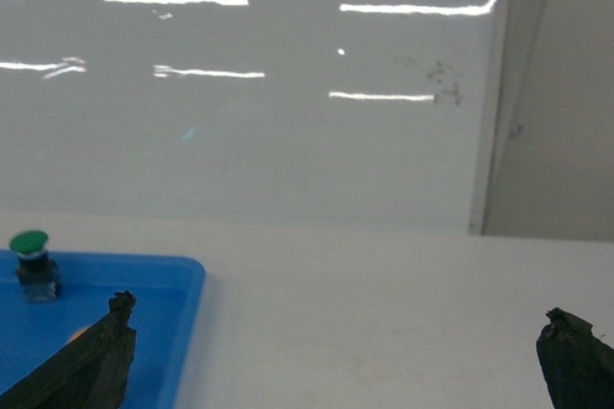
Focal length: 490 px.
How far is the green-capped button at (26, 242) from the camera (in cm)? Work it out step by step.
Real size ≈ 3.6 cm
Edges: (10, 242), (45, 242)
Size in the image = 45 - 10 = 35 px
Distance = focal length · real size / size in the image = 490 · 3.6 / 35 = 50.4 cm
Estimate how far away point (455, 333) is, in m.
0.53
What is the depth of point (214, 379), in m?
0.46
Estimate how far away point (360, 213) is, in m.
0.72
